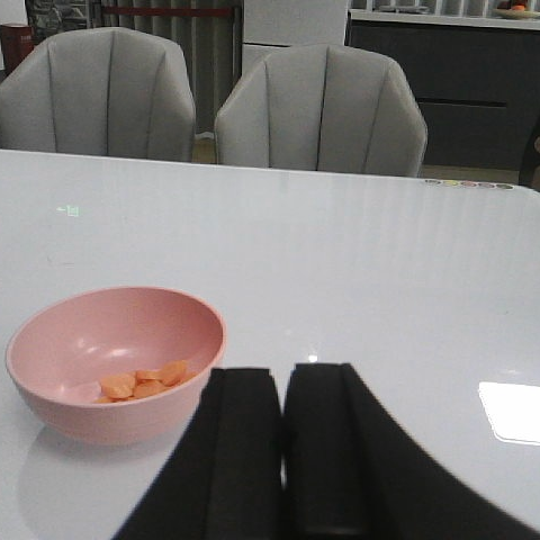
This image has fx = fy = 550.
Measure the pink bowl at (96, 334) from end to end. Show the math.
True span ≈ 12.3 cm
Endpoints: (7, 365), (217, 365)
Span in the image = 217 - 7 = 210 px
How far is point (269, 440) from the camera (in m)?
0.094
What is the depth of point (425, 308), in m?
0.529
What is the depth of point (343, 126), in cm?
131.7
